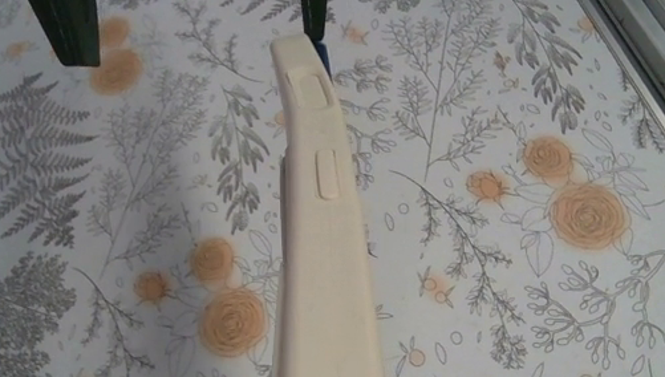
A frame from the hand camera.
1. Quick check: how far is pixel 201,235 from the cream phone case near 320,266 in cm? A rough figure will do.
Roughly 27 centimetres.
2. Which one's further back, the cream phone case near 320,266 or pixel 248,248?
Pixel 248,248.
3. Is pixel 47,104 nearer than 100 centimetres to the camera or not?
Yes.
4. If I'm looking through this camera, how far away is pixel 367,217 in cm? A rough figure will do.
Roughly 33 centimetres.
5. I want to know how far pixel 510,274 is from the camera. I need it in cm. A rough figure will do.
Roughly 31 centimetres.
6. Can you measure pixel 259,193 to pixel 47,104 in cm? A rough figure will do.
Roughly 19 centimetres.
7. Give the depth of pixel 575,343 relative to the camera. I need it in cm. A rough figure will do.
Roughly 29 centimetres.
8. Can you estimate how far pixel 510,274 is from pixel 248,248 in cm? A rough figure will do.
Roughly 15 centimetres.
